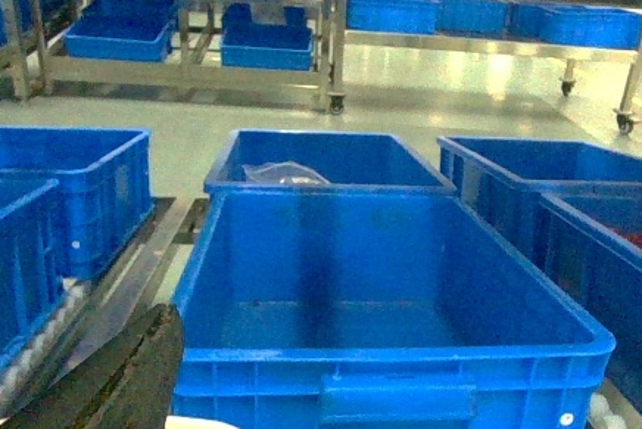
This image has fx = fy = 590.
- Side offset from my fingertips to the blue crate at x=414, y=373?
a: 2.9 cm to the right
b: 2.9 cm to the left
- a: 2.9 cm to the right
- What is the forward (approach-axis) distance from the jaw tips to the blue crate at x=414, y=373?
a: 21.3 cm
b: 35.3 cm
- a: 21.3 cm
